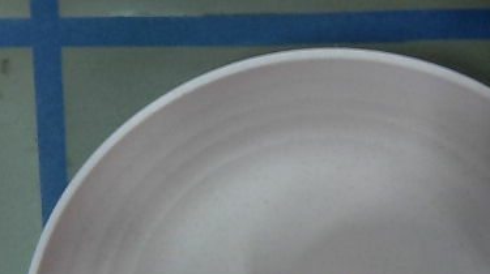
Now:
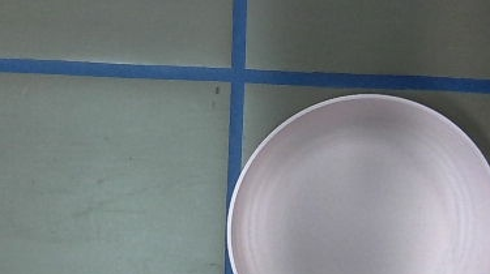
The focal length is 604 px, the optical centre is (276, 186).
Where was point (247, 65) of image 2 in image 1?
[61, 10]
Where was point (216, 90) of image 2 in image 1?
[3, 64]
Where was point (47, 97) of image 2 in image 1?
out of view
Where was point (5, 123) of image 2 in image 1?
out of view
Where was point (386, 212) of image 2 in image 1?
out of view
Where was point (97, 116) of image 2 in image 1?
out of view
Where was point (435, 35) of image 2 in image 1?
out of view
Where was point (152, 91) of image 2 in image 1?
out of view
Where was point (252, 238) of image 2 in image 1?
out of view
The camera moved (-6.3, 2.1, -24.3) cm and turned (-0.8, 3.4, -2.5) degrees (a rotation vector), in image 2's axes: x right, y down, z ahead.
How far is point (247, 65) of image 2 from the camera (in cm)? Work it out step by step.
In image 1: (61, 10)
Lens distortion: small
With the camera's turn undone = (61, 10) rotated by (0.8, -3.4, 2.5) degrees = (27, -14)
Parallax in x = 27 - 247 = -220 px
Pixels from centre = 27 - 276 = -249 px
Depth = (focal length · move right - pixels from centre · move ahead) / parallax = (604 · (-6.3) - (-249) · (-24.3)) / (-220) = (-3805.2 - 6050.7) / (-220) = -9855.9 / (-220) = 44.8 cm
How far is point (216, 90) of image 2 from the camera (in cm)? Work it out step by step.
In image 1: (3, 64)
Lens distortion: small
With the camera's turn undone = (3, 64) rotated by (0.8, -3.4, 2.5) degrees = (-36, 39)
Parallax in x = -36 - 216 = -252 px
Pixels from centre = -36 - 276 = -312 px
Depth = (focal length · move right - pixels from centre · move ahead) / parallax = (604 · (-6.3) - (-312) · (-24.3)) / (-252) = (-3805.2 - 7581.6) / (-252) = -11386.8 / (-252) = 45.2 cm
